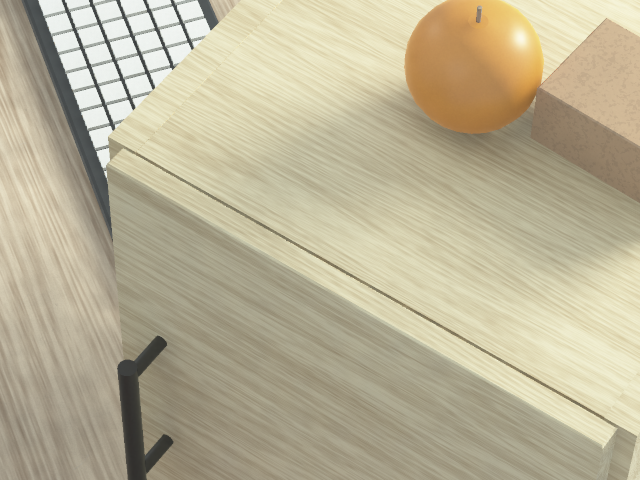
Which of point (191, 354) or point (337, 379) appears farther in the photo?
point (191, 354)

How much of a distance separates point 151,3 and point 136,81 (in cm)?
7.6

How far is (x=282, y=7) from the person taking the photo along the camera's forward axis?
4.176 ft

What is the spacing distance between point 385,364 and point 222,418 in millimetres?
176

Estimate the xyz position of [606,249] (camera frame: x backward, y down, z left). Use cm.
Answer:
(-117.8, 0.5, -14.2)

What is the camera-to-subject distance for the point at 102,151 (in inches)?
65.55

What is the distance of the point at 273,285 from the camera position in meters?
1.189

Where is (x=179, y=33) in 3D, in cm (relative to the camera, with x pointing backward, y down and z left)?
(-173.3, -15.1, 10.3)

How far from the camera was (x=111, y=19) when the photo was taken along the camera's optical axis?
1.742 meters

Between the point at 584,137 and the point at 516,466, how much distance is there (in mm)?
168

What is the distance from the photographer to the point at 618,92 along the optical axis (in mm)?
1187

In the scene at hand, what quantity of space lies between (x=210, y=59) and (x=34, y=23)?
0.520 meters

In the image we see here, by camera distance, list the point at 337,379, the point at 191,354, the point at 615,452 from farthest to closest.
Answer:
the point at 191,354 > the point at 337,379 > the point at 615,452

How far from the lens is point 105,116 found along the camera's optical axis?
66.31 inches

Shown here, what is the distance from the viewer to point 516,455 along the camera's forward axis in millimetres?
1160

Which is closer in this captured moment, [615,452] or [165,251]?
[615,452]

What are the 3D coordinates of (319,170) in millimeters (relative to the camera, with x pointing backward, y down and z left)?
(-1206, -35, 0)

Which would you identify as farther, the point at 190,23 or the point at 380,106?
the point at 190,23

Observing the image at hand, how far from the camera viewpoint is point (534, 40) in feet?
3.905

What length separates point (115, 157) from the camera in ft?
3.966

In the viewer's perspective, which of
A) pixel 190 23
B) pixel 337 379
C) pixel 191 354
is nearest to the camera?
pixel 337 379

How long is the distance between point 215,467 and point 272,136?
24.3cm

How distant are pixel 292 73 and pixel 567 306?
7.91 inches
